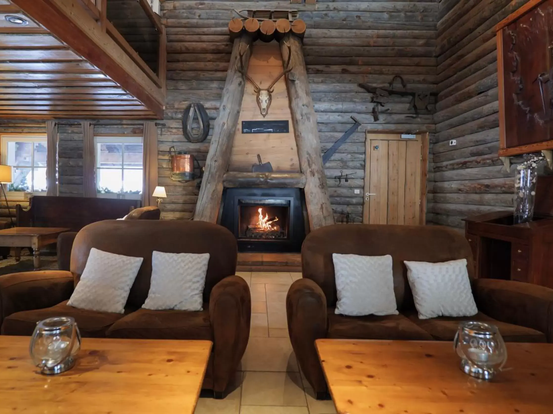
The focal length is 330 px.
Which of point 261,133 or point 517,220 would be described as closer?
point 517,220

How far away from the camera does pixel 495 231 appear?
337 centimetres

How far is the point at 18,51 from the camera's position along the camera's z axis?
10.1ft

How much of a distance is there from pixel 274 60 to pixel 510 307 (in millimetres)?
4799

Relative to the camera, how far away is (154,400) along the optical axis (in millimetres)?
951

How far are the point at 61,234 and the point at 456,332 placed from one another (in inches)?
105

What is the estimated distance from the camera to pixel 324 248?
86.9 inches

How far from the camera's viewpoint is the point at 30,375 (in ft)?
3.43

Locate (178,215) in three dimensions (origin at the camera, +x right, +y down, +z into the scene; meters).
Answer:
(-1.75, 0.16, 5.76)

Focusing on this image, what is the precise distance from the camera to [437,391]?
1070mm

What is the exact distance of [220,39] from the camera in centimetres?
566

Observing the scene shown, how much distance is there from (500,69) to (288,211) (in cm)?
310

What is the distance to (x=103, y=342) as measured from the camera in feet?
4.28

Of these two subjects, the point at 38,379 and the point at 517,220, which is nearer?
the point at 38,379

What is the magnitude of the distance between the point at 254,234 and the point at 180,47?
3.47 meters

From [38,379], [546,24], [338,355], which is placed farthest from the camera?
[546,24]

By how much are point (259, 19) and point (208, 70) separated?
46.6 inches

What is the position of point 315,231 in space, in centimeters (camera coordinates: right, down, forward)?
(26, 17, 230)

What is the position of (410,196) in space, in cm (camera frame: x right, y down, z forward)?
(233, -18, 602)

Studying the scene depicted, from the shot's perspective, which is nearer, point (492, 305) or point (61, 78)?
point (492, 305)

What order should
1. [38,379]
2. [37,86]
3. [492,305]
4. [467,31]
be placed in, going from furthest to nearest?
[467,31], [37,86], [492,305], [38,379]

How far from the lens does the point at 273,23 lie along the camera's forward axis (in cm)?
504

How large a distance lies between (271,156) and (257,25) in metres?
1.97
